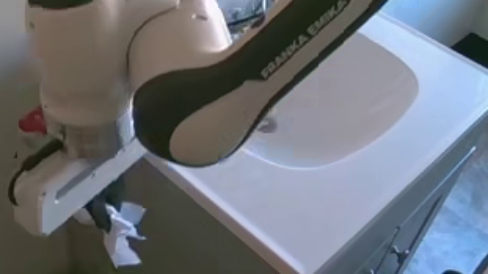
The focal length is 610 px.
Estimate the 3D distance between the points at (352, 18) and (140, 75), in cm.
17.4
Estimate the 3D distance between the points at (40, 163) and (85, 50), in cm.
14.0
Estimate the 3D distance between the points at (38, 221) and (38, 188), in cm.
4.3
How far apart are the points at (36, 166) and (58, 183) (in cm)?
2.9
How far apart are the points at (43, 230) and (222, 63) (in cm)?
28.0
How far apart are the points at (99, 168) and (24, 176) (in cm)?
8.9
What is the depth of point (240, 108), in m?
0.476
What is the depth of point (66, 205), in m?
0.626
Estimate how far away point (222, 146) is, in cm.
49.0
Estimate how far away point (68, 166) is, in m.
0.596
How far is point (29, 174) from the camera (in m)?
0.576
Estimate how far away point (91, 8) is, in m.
0.484
